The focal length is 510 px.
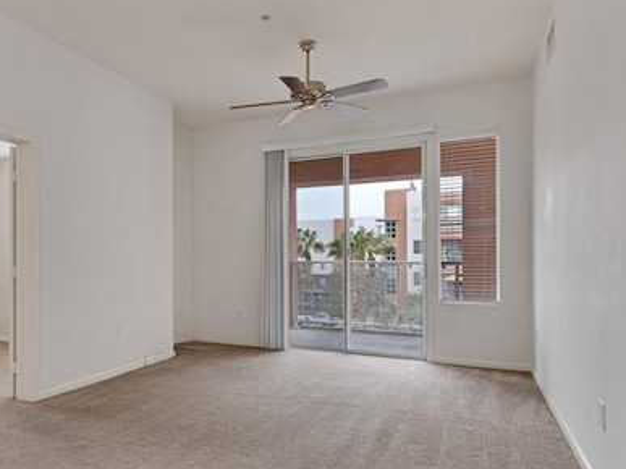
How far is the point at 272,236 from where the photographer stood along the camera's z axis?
20.9 feet

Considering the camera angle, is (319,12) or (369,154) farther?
(369,154)

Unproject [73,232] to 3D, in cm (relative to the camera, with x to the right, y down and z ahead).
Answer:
(-208, -2, 420)

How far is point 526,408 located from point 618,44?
2.77m

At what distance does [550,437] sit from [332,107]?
9.46ft

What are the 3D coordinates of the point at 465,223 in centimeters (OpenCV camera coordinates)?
(158, -11, 582)

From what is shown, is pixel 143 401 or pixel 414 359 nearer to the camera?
pixel 143 401

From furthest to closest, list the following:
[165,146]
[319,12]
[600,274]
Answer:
1. [165,146]
2. [319,12]
3. [600,274]

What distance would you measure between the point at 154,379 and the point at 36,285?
57.1 inches

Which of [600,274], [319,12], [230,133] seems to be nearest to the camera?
[600,274]

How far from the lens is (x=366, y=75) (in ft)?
17.1

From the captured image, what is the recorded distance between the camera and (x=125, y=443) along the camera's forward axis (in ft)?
9.77

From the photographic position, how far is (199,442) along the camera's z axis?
10.1ft

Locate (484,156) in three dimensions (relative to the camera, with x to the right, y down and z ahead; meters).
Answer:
(1.76, -0.82, 5.78)

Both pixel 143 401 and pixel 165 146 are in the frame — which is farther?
pixel 165 146

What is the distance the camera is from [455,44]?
15.1ft

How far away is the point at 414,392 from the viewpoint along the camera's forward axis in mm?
4506

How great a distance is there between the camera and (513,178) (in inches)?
220

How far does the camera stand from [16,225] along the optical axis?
3.84 metres

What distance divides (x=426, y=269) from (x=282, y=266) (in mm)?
1665

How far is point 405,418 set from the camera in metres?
3.78

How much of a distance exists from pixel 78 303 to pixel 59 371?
594 mm

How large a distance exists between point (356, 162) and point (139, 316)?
3075 mm
